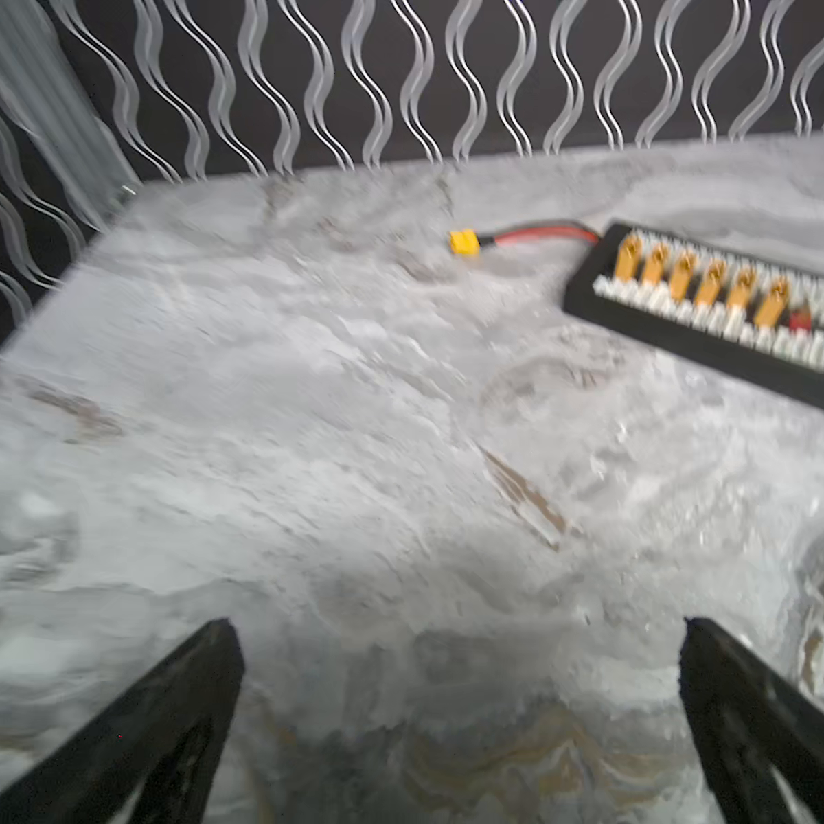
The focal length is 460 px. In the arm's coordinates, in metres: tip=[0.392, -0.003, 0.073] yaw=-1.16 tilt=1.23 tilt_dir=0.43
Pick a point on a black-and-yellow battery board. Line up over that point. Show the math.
Black-and-yellow battery board: pixel (733, 314)
Going straight down, the gripper lands at: (475, 718)
Offset right in the image: about 0.127 m
Offset up in the image: about 0.147 m
Image right, in the arm's axes = (cos(yaw), sin(yaw)) = (cos(-1.16), sin(-1.16)) = (0.399, -0.917)
Image up, in the arm's axes = (-sin(yaw), cos(yaw)) = (0.917, 0.399)
Move = offset right * image right + offset up * image up = 0.127 * (0.399, -0.917) + 0.147 * (0.917, 0.399) = (0.185, -0.058) m
Target = tip + move = (0.392, -0.003) + (0.185, -0.058) = (0.577, -0.061) m
Length of the move = sqrt(0.185^2 + (-0.058)^2) = 0.194 m
Lined up to begin with (within 0.02 m)? 0.194 >= 0.02, so no
